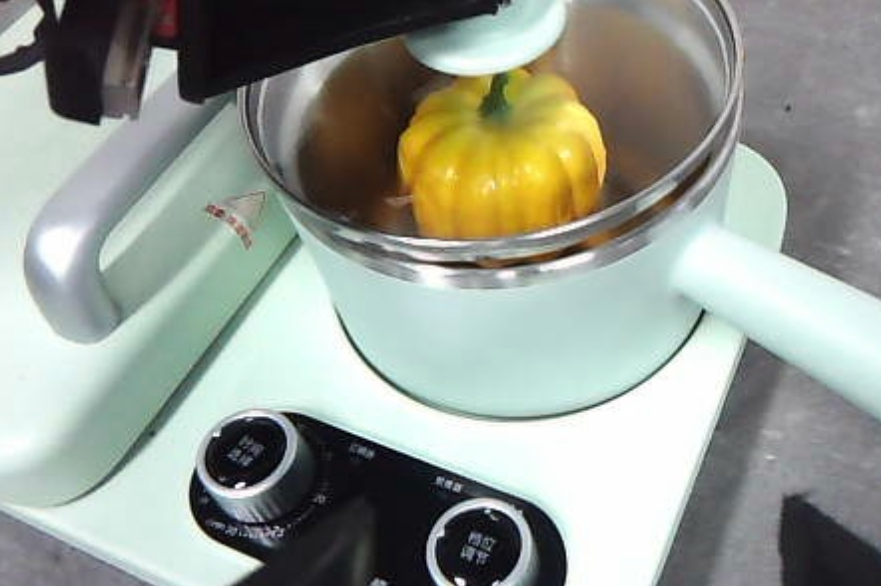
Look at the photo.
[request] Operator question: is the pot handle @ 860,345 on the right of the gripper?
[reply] yes
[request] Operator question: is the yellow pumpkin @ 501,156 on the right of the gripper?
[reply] no
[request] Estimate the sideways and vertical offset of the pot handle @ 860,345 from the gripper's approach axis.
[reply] right 3.2 in; down 1.2 in
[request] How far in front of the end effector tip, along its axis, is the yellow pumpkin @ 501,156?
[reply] 8.7 in
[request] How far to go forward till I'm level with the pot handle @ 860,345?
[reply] 5.2 in
